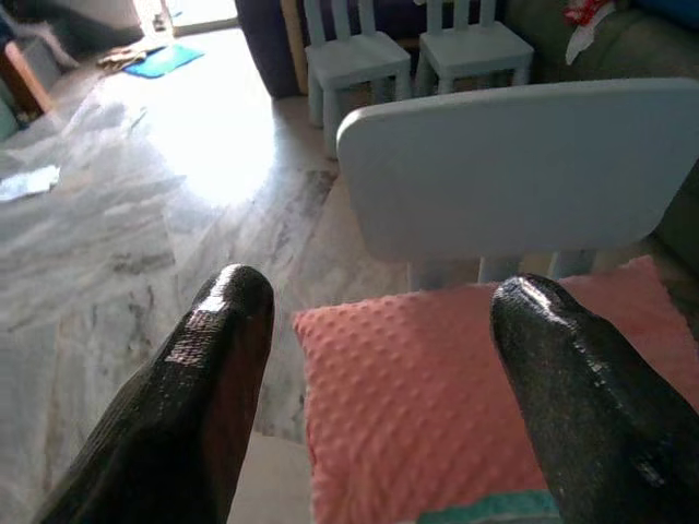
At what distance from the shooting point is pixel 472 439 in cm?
40.6

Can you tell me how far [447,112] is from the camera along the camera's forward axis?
423 mm

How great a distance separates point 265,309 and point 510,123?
40.0 cm

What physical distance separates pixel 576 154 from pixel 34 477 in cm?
112.4

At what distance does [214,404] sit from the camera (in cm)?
6.5

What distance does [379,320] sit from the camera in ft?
1.664

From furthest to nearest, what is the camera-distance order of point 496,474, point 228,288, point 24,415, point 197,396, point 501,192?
1. point 24,415
2. point 501,192
3. point 496,474
4. point 228,288
5. point 197,396

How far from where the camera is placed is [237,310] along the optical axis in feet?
0.268

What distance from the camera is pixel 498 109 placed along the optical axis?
16.54 inches

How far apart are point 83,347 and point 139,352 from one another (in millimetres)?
156

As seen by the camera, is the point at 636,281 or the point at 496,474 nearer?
the point at 496,474

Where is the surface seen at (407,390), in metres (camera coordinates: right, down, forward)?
(0.052, 0.126, 0.439)

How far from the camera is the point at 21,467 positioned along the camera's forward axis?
3.002ft

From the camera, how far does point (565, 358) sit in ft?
0.245

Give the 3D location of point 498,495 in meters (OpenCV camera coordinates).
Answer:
(0.132, 0.214, 0.408)

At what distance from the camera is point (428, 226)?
50.6cm

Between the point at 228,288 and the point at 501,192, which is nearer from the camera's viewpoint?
the point at 228,288

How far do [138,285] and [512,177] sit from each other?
3.585 ft

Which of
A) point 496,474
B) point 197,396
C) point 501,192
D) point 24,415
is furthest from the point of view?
point 24,415

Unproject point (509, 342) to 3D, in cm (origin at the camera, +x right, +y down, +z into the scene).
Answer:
(3.4, 1.8, 9.8)

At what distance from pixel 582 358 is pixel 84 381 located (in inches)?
47.36

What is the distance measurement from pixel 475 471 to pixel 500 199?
0.275 meters

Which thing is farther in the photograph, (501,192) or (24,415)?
(24,415)
